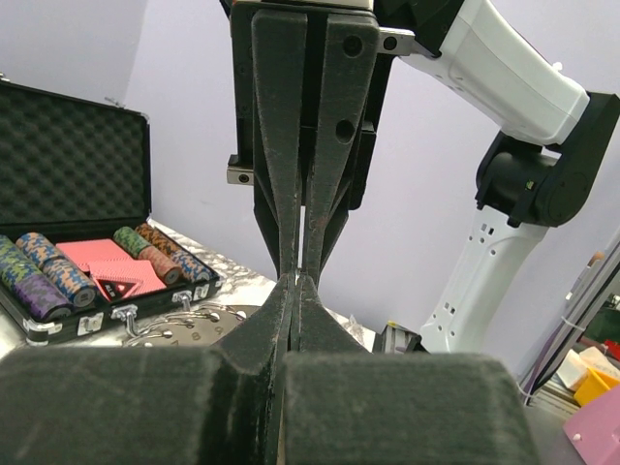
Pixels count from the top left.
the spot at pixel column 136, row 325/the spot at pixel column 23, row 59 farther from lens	the spot at pixel column 23, row 59
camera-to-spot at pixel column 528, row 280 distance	725 mm
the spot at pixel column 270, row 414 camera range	59 mm
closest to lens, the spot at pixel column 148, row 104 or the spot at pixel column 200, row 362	the spot at pixel column 200, row 362
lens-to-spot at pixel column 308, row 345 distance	82 mm
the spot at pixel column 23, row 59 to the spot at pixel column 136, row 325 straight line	481 mm
